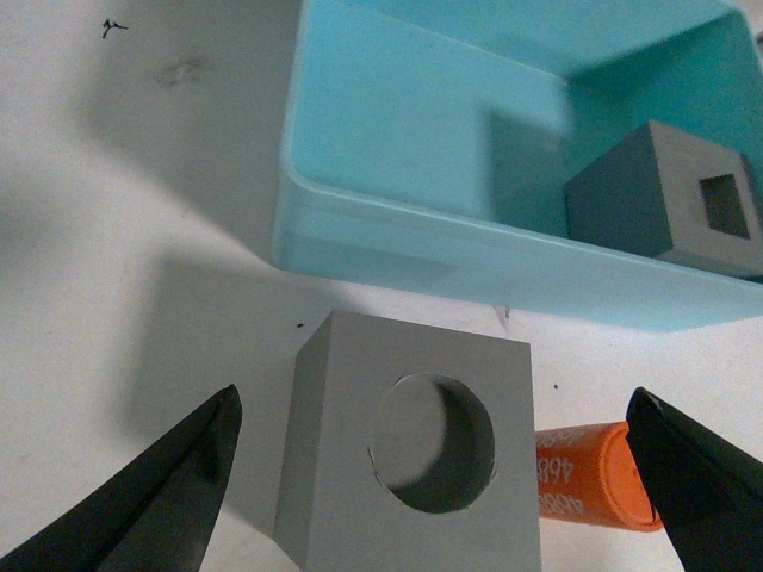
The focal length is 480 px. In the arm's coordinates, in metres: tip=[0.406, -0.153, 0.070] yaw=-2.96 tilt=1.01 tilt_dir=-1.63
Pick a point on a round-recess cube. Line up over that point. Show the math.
Round-recess cube: at (413, 460)
Going straight down, the gripper lands at: (328, 438)
Offset right in the image ≈ 0.037 m
Offset up in the image ≈ -0.004 m
Image right, in the arm's axes = (cos(yaw), sin(yaw)) = (cos(-2.96), sin(-2.96)) = (-0.984, -0.181)
Image up, in the arm's axes = (-sin(yaw), cos(yaw)) = (0.181, -0.984)
Move = offset right × image right + offset up × image up = 0.037 × (-0.984, -0.181) + (-0.004) × (0.181, -0.984) = (-0.037, -0.003) m
New position = tip + move = (0.406, -0.153) + (-0.037, -0.003) = (0.369, -0.156) m
Length of the move = √((-0.037)² + (-0.003)²) = 0.037 m
Lined up before the move (within 0.02 m)? 0.037 ≥ 0.02, so no
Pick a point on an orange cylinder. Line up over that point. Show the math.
Orange cylinder: at (593, 478)
Going straight down, the gripper lands at: (328, 438)
Offset right in the image ≈ 0.117 m
Offset up in the image ≈ -0.008 m
Image right, in the arm's axes = (cos(yaw), sin(yaw)) = (cos(-2.96), sin(-2.96)) = (-0.984, -0.181)
Image up, in the arm's axes = (-sin(yaw), cos(yaw)) = (0.181, -0.984)
Move = offset right × image right + offset up × image up = 0.117 × (-0.984, -0.181) + (-0.008) × (0.181, -0.984) = (-0.117, -0.013) m
New position = tip + move = (0.406, -0.153) + (-0.117, -0.013) = (0.289, -0.166) m
Length of the move = √((-0.117)² + (-0.013)²) = 0.118 m
Lined up before the move (within 0.02 m)? 0.118 ≥ 0.02, so no
